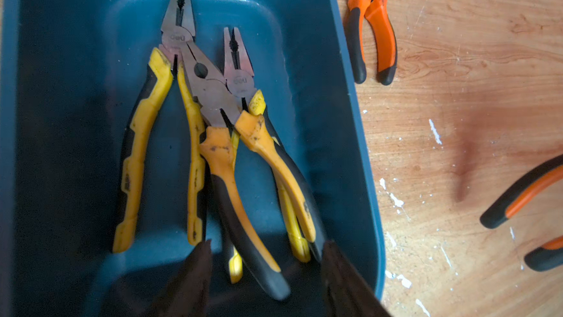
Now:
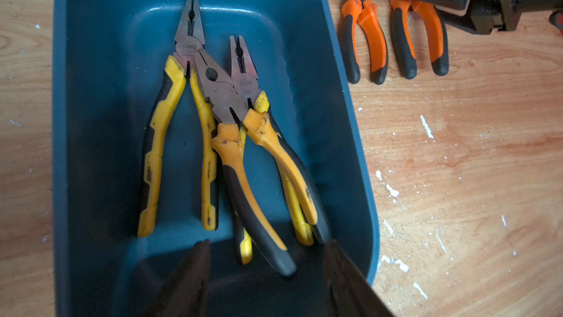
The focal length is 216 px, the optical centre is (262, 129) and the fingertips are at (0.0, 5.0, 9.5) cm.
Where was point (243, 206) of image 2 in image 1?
[232, 220]
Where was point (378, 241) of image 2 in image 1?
[382, 254]
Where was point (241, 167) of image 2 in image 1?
[231, 176]
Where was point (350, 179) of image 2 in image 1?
[352, 188]
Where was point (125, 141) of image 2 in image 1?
[101, 144]
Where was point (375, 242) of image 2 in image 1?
[380, 255]
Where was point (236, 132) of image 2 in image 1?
[226, 137]
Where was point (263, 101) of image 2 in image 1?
[259, 102]
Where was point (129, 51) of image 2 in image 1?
[109, 41]
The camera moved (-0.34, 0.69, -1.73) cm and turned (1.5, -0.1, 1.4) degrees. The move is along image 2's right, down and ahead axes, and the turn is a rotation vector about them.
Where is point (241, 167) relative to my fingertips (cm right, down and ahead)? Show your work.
Same point in image 1: (231, 176)
Lens distortion: small
With the camera's turn undone = (231, 176) rotated by (-1.5, 0.1, -1.4) degrees = (232, 183)
Shift in y = 183 - 167 = 16 px
Pixels from centre = 183 - 129 = 54 px
Depth = (focal length × move down - pixels from centre × move ahead) / shift = (216 × 0.69 - 54 × (-1.73)) / 16 = (149.04 - (-93.42)) / 16 = 242.46 / 16 = 15.2 cm
Right of the camera ≈ -1.5 cm
Down from the camera ≈ 2.5 cm
Offset = (right, down, depth) - fingertips = (-1.5, 2.5, 15.2) - (0.0, 5.0, 9.5) = (-1.5, -2.5, 5.7) cm
Is that point where the fingertips would close? no
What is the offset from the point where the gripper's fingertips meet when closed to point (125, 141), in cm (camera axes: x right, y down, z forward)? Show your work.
Same point in image 1: (101, 144)
Lens distortion: small
With the camera's turn undone = (101, 144) rotated by (-1.5, 0.1, -1.4) degrees = (102, 154)
Shift in x = 102 - 125 = -23 px
Pixels from centre = 102 - 262 = -160 px
Depth = (focal length × move right - pixels from centre × move ahead) / shift = (216 × (-0.34) - (-160) × (-1.73)) / (-23) = (-73.44 - 276.8) / (-23) = -350.24 / (-23) = 15.2 cm
Right of the camera = (x - centre x) × depth / focal length = (125 - 262) × 15.2 / 216 = -9.6 cm
Down from the camera = (y - centre y) × depth / focal length = (141 - 129) × 15.2 / 216 = 0.8 cm
Offset = (right, down, depth) - fingertips = (-9.6, 0.8, 15.2) - (0.0, 5.0, 9.5) = (-9.6, -4.2, 5.7) cm
Is that point where the fingertips would close? no
